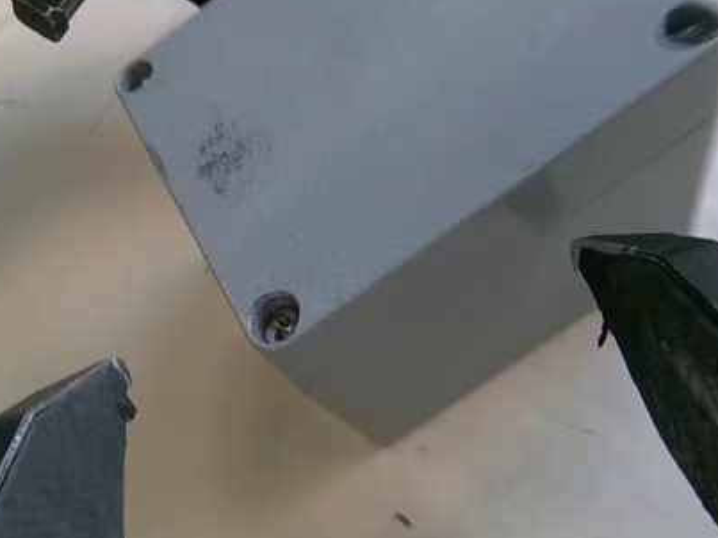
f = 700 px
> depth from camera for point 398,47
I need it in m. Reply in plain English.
The z-distance from the camera to point 398,47 is 0.12 meters.
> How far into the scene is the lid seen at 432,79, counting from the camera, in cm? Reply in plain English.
The camera is separated from the lid seen at 432,79 by 11 centimeters.
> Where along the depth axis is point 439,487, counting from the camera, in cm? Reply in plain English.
Along the camera's viewing axis, point 439,487 is 14 centimeters out.
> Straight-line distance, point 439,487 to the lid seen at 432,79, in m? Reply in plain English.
The actual distance between point 439,487 and the lid seen at 432,79 is close to 0.08 meters.
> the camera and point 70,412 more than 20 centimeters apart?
no
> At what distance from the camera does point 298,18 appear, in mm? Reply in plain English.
Point 298,18 has a depth from the camera of 131 millimeters.
